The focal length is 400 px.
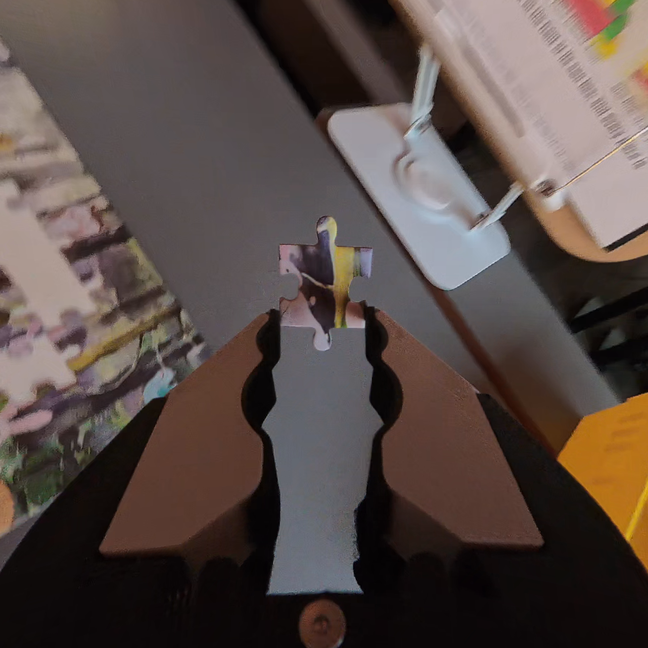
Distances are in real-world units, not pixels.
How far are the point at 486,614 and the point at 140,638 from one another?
4.3 centimetres

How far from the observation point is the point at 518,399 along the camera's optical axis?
0.396m

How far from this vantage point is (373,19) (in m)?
2.176

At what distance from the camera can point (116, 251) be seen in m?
0.272

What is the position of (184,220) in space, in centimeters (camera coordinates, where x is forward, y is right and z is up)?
(30.6, -10.4, 7.5)

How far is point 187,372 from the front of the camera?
0.259 metres

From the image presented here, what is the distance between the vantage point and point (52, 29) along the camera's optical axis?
12.79 inches

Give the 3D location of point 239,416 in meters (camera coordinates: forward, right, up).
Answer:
(0.087, -0.019, -0.021)

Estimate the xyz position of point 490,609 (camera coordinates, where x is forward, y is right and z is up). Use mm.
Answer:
(49, 22, -37)

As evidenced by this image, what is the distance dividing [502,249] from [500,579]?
48.7cm

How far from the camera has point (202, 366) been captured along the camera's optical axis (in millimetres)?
104

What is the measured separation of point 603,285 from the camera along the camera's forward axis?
215.5 cm

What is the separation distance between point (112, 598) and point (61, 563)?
1.1cm

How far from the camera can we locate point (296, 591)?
232 millimetres

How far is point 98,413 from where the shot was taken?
22.7 centimetres
